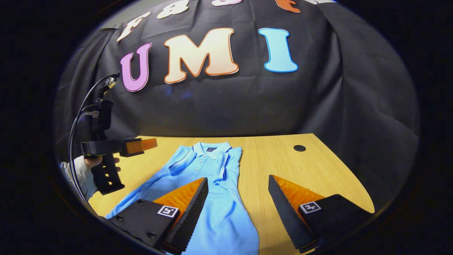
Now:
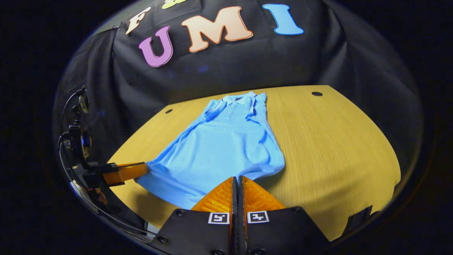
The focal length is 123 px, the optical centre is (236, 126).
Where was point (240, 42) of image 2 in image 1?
[222, 78]
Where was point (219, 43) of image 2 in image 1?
[198, 76]
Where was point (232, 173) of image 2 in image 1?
[196, 245]
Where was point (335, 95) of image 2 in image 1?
[320, 149]
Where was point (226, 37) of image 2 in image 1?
[207, 69]
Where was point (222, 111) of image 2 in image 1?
[189, 165]
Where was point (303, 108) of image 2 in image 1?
[281, 170]
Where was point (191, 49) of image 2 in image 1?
[166, 79]
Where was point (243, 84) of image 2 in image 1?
[219, 129]
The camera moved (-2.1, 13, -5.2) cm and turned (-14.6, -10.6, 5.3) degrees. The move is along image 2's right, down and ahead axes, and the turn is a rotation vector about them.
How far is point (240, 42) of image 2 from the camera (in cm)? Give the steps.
Match in image 1: (222, 78)
Lens distortion: too large to triangulate
Depth by eye ≈ 49.0 cm
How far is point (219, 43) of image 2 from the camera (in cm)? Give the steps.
Match in image 1: (198, 76)
Lens distortion: too large to triangulate
Depth by eye ≈ 49.8 cm
